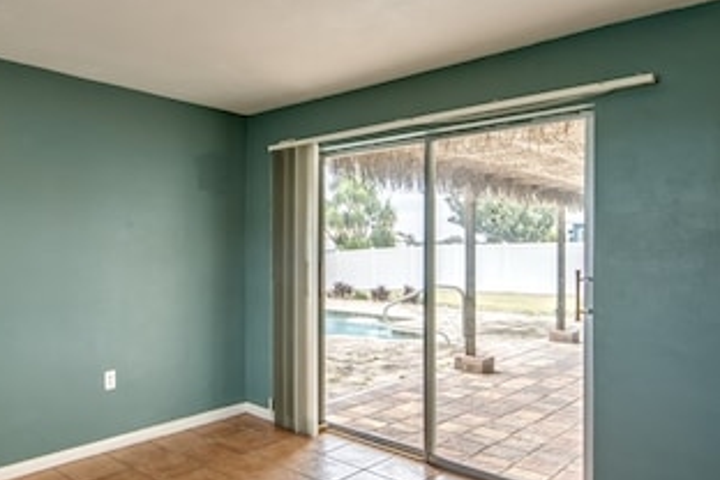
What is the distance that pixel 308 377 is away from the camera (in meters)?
4.09

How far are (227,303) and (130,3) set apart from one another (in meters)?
2.52

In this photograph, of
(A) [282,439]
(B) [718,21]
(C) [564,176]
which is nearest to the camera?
(B) [718,21]

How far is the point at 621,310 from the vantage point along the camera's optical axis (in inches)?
118

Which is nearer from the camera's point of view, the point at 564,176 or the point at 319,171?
the point at 564,176

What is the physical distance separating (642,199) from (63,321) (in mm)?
3213

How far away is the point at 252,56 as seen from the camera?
125 inches

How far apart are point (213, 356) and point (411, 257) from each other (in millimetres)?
1685

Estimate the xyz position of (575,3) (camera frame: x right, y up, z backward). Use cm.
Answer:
(90, 103, -271)

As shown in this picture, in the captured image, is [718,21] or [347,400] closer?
[718,21]

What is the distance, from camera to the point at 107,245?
356 centimetres

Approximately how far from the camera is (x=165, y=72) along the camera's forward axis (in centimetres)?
339

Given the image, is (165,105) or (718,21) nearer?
(718,21)

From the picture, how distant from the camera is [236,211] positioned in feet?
14.7

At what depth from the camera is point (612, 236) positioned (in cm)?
303

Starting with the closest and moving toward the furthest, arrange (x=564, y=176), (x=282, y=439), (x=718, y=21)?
1. (x=718, y=21)
2. (x=564, y=176)
3. (x=282, y=439)

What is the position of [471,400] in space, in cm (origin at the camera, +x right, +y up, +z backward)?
(66, -101, -381)

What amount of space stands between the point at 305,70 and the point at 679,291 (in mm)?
2226

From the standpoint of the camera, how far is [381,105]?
382cm

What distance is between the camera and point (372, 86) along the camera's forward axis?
387 cm

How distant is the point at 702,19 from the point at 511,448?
2.45m

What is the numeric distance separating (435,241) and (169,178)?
1888 mm

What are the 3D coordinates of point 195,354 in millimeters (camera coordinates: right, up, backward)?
(-1251, -849, -4120)
